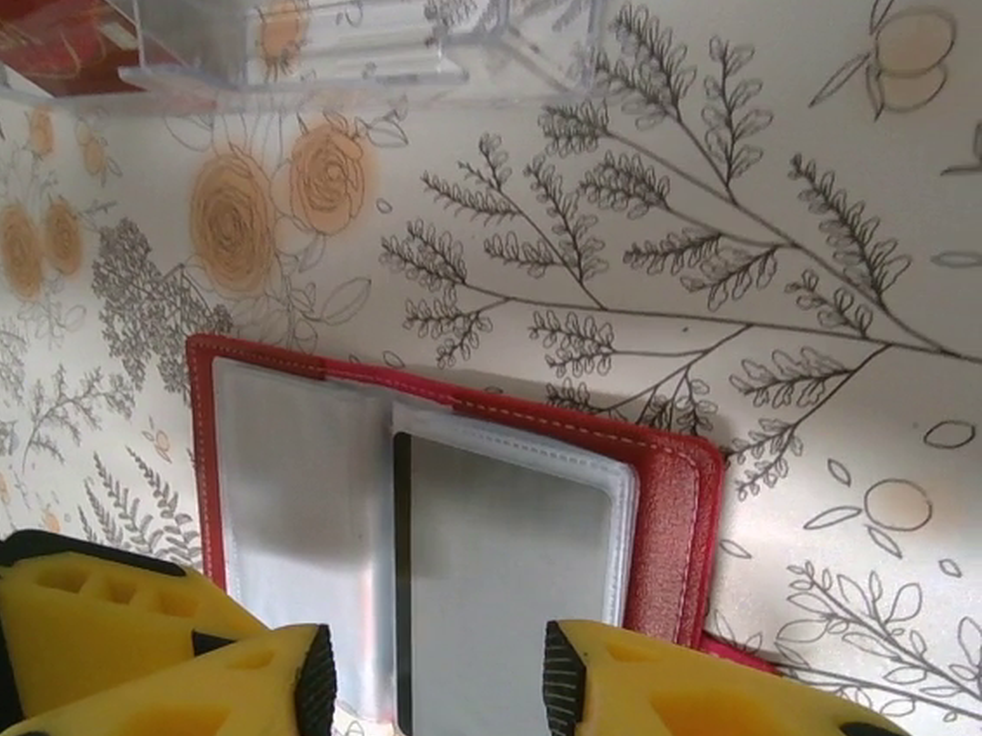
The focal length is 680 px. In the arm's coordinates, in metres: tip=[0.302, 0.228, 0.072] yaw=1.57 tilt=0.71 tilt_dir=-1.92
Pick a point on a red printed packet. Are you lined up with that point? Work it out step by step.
Red printed packet: at (19, 30)
Spot straight below the gripper: (606, 527)
Error right in the picture: about -0.159 m
Error up in the picture: about 0.114 m
Picture right, in the arm's axes = (cos(yaw), sin(yaw)) = (cos(1.57), sin(1.57)) = (0.001, 1.000)
Picture up, in the arm's axes = (-sin(yaw), cos(yaw)) = (-1.000, 0.001)
Move = error right * picture right + error up * picture up = -0.159 * (0.001, 1.000) + 0.114 * (-1.000, 0.001) = (-0.114, -0.159) m
Target = tip + move = (0.302, 0.228) + (-0.114, -0.159) = (0.188, 0.069) m
Length of the move = sqrt((-0.114)^2 + (-0.159)^2) = 0.196 m
Lined up (within 0.02 m)? 0.196 >= 0.02, so no
